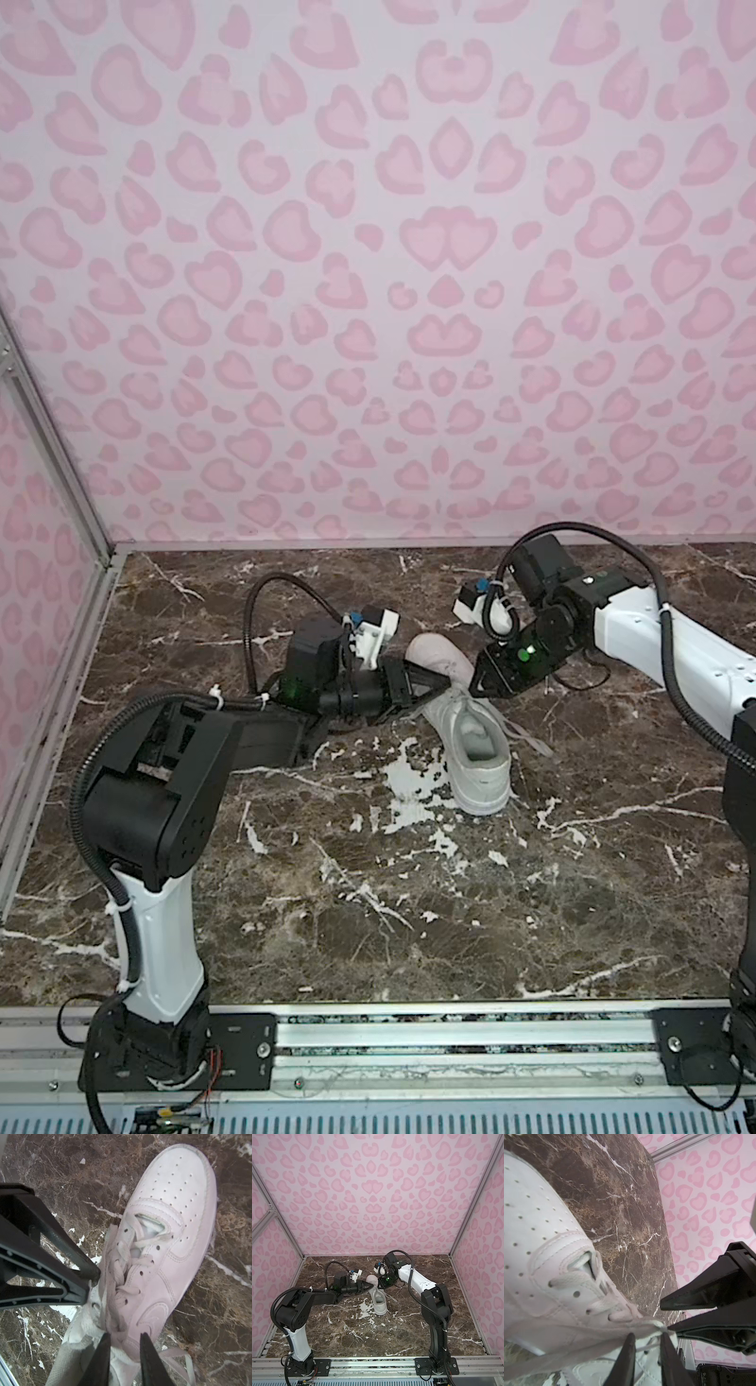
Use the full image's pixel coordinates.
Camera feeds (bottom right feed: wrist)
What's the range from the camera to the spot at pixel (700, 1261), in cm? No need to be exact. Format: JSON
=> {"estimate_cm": 65}
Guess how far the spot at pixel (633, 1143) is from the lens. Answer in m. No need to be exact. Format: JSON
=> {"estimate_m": 0.41}
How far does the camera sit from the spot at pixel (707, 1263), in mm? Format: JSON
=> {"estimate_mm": 637}
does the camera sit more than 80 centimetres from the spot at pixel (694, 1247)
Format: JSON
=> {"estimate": false}
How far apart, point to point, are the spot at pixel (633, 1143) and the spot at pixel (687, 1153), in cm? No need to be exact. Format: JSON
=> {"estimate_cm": 31}
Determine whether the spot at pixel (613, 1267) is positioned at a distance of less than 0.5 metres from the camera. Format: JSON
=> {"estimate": true}
